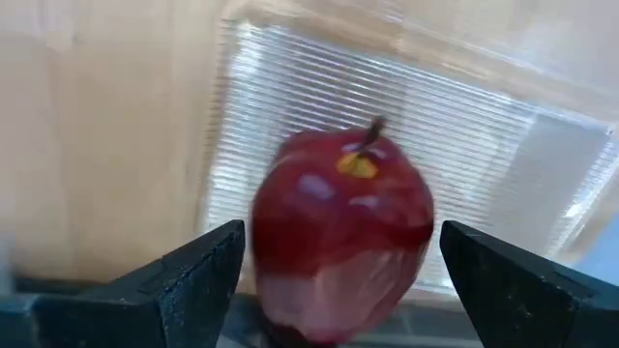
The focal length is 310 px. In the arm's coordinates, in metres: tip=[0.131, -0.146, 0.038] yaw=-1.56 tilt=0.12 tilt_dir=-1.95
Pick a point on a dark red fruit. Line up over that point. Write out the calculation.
Dark red fruit: pixel (340, 232)
Going straight down, the gripper lands at: (341, 231)
Error right in the picture ~ -0.001 m
Error up in the picture ~ 0.004 m
Picture right, in the arm's axes = (cos(yaw), sin(yaw)) = (cos(-1.56), sin(-1.56)) = (0.011, -1.000)
Picture up, in the arm's axes = (-sin(yaw), cos(yaw)) = (1.000, 0.011)
Move = error right * picture right + error up * picture up = -0.001 * (0.011, -1.000) + 0.004 * (1.000, 0.011) = (0.004, 0.001) m
New position = tip + move = (0.131, -0.146) + (0.004, 0.001) = (0.135, -0.145) m
Length of the move = sqrt(0.004**2 + 0.001**2) = 0.004 m
Already lined up (within 0.02 m)? 0.004 < 0.02, so yes
